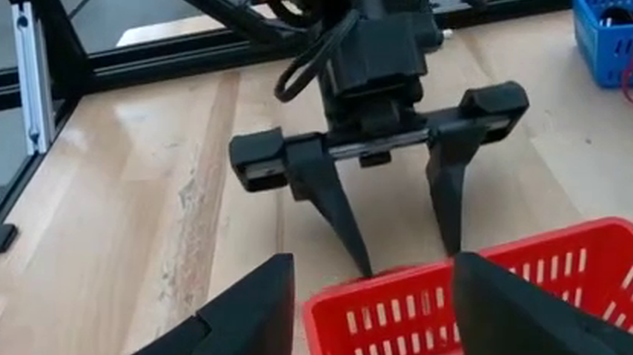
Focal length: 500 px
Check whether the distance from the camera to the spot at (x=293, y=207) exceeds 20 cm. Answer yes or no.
Yes.
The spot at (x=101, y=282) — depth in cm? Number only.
32.7
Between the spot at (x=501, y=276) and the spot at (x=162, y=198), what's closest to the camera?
spot at (x=501, y=276)
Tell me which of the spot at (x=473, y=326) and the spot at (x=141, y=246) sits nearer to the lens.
spot at (x=473, y=326)
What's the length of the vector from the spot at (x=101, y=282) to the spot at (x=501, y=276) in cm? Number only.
30.1
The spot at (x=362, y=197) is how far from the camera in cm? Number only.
35.0
